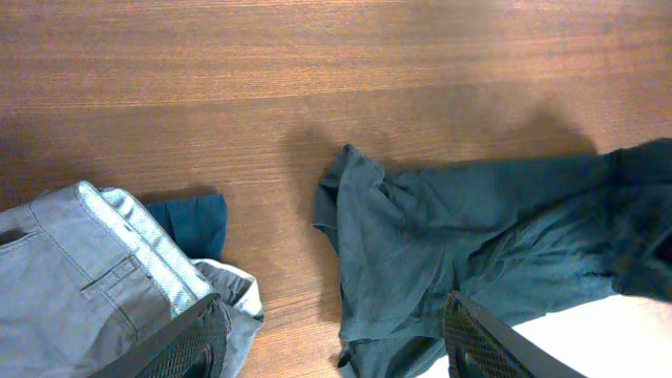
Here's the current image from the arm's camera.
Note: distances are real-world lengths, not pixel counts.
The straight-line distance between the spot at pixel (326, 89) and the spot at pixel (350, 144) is 3.0 inches.
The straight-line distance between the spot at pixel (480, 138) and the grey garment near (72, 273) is 19.3 inches.
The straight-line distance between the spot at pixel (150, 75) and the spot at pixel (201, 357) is 15.5 inches.
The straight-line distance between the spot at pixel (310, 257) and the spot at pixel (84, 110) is 11.7 inches.
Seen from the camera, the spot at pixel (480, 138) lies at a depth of 19.1 inches.
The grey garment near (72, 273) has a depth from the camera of 10.8 inches.
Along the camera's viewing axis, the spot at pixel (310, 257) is 16.3 inches out.
